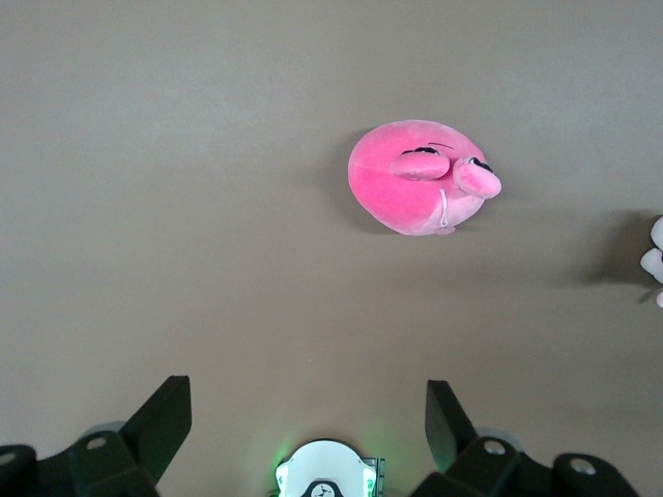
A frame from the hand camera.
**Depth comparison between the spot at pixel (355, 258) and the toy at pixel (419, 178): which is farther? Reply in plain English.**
The spot at pixel (355, 258), I'd say.

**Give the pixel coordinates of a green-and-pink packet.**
I can't tell, because I don't see any green-and-pink packet.

